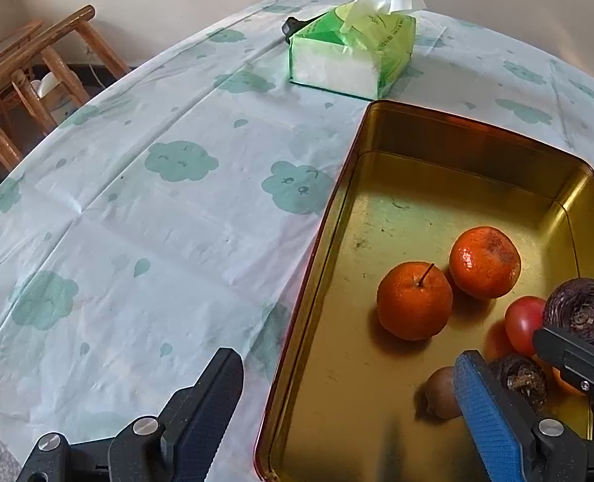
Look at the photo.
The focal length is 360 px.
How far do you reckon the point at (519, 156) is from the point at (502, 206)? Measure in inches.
approx 1.6 inches
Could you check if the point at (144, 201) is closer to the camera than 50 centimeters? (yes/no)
yes
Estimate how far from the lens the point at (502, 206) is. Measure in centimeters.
23.4 centimeters, roughly.
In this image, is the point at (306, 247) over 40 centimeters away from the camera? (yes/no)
no
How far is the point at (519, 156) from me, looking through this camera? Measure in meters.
I'd say 0.220 meters.
